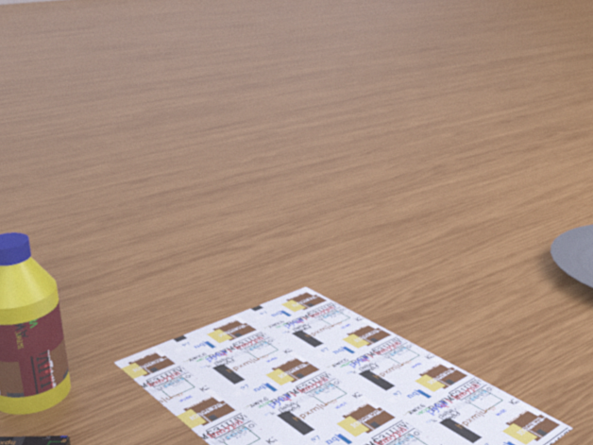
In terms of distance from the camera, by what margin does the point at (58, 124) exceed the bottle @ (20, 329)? 31.0 inches.
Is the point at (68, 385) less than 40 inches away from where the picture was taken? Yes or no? Yes.
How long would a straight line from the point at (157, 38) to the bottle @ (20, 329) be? 68.3 inches.
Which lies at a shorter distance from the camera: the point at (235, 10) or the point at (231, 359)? The point at (231, 359).
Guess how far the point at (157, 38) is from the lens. 85.8 inches.
